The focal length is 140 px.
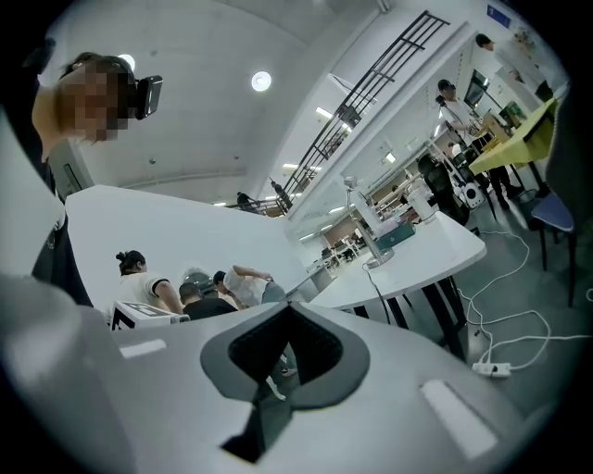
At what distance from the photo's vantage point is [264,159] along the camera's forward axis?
5086 millimetres

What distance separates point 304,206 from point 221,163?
342.6 cm

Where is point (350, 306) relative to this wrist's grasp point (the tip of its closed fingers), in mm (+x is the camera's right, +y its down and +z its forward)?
(172, 155, 259)

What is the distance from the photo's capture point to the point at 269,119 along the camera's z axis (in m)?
3.712

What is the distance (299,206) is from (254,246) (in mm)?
2322

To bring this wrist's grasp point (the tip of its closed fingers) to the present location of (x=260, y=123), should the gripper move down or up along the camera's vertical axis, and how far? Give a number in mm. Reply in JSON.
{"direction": "up", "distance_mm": 3563}

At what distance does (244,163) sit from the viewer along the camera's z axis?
4883 mm

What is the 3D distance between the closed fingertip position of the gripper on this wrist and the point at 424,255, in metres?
0.403

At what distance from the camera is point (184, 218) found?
188.9 centimetres

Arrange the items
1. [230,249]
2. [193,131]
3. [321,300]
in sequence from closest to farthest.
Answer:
[321,300], [230,249], [193,131]

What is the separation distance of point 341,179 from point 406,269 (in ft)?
11.007

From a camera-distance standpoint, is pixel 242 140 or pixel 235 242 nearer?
pixel 235 242

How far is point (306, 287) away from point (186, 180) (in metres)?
5.385

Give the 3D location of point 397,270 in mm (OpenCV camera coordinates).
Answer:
(301, 104, 347)

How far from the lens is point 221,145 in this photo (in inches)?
154.55

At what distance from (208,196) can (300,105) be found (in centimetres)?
498.9

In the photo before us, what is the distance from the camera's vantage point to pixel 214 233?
202.9cm

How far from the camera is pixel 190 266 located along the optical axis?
1.609m

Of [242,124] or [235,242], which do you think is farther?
[242,124]

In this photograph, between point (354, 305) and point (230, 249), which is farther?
point (230, 249)

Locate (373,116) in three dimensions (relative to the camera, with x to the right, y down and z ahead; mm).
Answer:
(1566, -2308, 2052)

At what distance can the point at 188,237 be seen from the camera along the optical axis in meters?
1.783

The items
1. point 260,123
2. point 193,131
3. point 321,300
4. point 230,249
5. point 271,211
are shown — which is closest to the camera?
point 321,300

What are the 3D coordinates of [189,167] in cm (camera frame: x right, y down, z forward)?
(-354.0, -231.0, 393.2)

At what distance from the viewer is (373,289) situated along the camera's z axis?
1.170 ft

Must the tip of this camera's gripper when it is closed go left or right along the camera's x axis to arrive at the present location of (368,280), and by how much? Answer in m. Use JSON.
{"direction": "right", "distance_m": 0.264}

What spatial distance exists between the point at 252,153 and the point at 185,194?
3.114 metres
